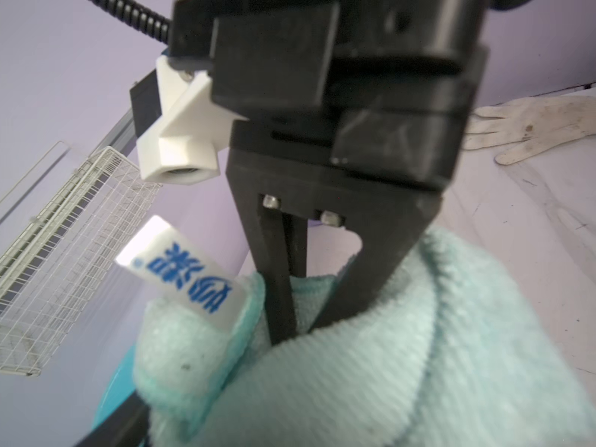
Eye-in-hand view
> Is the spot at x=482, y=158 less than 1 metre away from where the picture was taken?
yep
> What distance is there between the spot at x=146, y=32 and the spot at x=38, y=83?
approx. 0.468 metres
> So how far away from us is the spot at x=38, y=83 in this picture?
approx. 0.390 metres
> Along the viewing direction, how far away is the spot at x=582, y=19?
approx. 0.412 metres
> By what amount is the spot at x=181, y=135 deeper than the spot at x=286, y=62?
approx. 0.059 metres
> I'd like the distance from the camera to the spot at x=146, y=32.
approx. 0.106 metres
